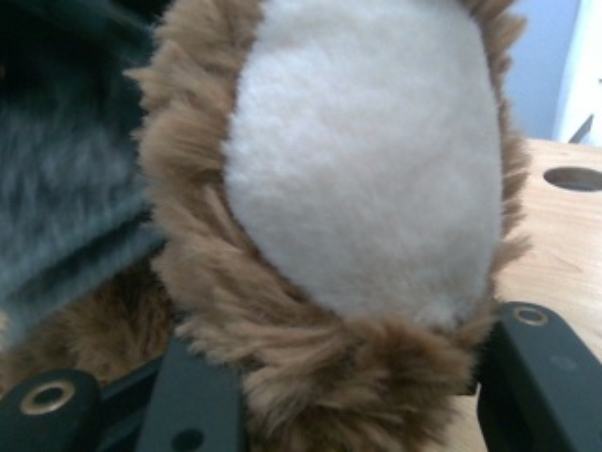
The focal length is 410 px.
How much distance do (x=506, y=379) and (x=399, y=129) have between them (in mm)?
44

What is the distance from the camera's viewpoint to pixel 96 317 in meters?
0.104

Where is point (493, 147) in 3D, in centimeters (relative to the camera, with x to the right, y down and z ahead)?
(3.2, -1.3, 6.7)

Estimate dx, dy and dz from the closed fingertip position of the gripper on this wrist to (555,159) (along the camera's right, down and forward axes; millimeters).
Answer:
(225, -68, 259)

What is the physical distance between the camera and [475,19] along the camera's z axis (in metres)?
0.068

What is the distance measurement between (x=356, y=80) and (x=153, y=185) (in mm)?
37

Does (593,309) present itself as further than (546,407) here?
Yes

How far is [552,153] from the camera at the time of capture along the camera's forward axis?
0.383 m

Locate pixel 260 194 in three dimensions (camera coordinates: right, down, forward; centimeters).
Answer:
(-0.6, -0.5, 6.4)

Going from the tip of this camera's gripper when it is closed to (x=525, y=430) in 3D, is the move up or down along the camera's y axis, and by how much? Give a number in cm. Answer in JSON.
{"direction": "down", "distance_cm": 2.5}

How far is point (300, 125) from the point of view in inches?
2.47

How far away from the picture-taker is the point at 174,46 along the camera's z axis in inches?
2.70

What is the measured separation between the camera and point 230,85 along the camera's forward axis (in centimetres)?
6.7

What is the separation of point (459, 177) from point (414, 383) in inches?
1.32

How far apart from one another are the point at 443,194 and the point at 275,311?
0.032m

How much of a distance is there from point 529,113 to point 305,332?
1831mm

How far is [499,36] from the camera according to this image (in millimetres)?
70

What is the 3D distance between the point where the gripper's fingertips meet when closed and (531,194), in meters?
0.270

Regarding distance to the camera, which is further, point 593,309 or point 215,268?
point 593,309

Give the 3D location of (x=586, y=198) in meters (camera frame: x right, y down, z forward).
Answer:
(0.217, -0.021, 0.304)

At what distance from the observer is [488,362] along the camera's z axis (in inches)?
2.85

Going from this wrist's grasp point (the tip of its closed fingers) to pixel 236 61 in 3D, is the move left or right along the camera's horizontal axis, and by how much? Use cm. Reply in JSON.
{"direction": "left", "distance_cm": 2.2}

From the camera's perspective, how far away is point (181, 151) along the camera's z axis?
2.57 inches

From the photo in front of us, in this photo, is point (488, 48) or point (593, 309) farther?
point (593, 309)
